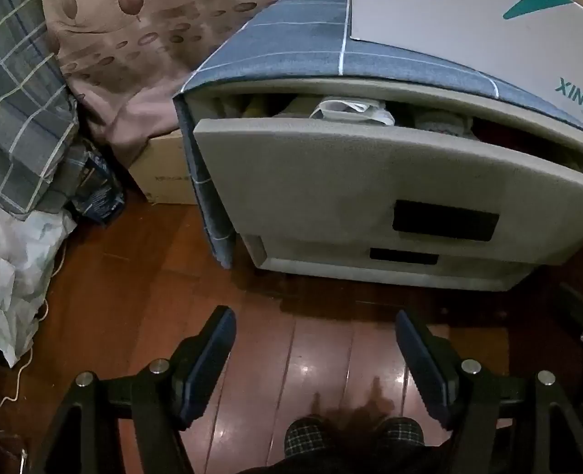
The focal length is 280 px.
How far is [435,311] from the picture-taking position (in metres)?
0.51

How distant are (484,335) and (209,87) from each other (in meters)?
0.64

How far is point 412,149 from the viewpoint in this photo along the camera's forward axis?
0.18m

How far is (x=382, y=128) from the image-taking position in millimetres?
183

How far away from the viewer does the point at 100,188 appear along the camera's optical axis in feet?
2.15

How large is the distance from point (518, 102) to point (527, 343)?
560 mm

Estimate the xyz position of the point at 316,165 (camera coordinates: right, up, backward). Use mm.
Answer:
(19, 56, -214)

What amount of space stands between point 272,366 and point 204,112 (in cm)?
45.4

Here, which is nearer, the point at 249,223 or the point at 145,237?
the point at 249,223

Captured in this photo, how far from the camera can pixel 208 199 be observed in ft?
1.11

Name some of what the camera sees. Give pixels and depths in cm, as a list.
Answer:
- blue checked cover (283, 40): 23.0 cm
- grey fabric drawer (365, 173): 21.1 cm
- white XINCCI box (478, 32): 15.5 cm

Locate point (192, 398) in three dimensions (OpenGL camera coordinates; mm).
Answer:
(-30, -47, -69)

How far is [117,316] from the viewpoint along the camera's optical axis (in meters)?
0.58

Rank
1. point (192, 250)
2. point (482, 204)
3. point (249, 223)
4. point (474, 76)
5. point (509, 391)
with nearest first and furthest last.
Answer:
1. point (509, 391)
2. point (474, 76)
3. point (482, 204)
4. point (249, 223)
5. point (192, 250)

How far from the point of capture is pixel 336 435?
0.42 m

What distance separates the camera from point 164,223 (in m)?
0.71

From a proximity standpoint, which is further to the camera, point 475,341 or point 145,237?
point 145,237

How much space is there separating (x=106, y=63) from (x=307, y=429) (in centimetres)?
89.0
